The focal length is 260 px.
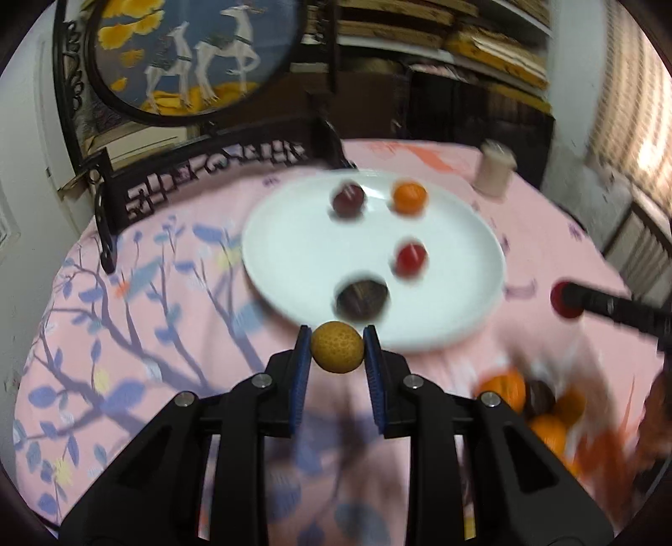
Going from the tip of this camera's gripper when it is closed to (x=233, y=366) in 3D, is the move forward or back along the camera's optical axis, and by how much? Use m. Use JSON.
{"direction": "forward", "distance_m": 0.039}

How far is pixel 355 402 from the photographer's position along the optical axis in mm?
156

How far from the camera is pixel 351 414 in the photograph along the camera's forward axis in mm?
150

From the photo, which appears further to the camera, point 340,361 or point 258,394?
point 340,361

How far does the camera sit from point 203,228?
0.920 feet

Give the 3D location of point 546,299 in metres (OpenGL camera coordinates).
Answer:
(0.240, -0.038, -0.221)

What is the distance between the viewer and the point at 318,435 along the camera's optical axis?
139mm

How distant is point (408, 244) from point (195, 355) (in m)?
0.20

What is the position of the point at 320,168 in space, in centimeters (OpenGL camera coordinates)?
(-2.5, 16.1, -40.7)

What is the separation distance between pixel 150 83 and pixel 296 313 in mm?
318

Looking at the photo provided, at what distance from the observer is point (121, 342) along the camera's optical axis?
169 millimetres

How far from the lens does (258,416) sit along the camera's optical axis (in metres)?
0.07

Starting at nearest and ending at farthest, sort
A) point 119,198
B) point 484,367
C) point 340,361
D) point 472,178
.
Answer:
point 340,361, point 484,367, point 119,198, point 472,178

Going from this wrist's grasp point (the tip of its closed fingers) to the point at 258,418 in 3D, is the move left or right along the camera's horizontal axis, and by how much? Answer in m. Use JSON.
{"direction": "left", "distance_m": 0.023}

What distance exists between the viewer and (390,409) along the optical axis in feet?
0.23

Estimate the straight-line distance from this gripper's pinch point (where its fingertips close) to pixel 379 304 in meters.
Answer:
0.06

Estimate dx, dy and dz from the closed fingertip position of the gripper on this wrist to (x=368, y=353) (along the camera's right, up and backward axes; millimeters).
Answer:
(14, -1, 29)

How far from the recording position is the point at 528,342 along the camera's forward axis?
0.19 m

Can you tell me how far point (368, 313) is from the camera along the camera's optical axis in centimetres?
18.2

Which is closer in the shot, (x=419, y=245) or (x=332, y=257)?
(x=419, y=245)

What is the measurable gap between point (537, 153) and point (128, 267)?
6.325 ft

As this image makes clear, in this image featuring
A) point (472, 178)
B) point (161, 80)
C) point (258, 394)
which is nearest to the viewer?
point (258, 394)

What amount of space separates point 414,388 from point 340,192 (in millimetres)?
241

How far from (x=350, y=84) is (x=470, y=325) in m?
1.06

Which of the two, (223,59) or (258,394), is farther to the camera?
(223,59)

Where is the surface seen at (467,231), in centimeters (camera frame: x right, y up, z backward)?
(15.2, 4.0, -26.9)

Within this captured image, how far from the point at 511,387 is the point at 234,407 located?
16.9 cm
